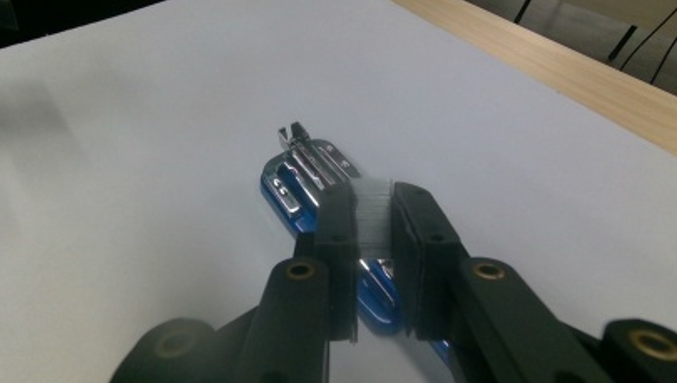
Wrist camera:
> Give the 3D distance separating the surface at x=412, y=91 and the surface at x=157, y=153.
Around 20.9cm.
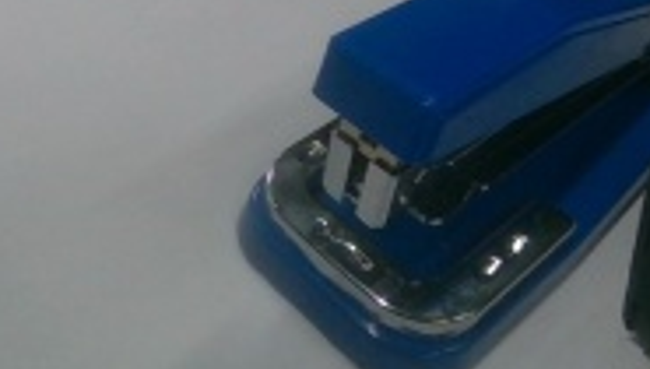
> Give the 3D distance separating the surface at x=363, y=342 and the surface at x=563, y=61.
Around 6.4cm.
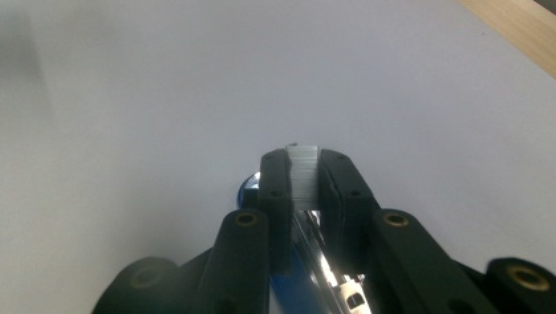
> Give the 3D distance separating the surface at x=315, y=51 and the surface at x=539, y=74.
Around 16.4cm.
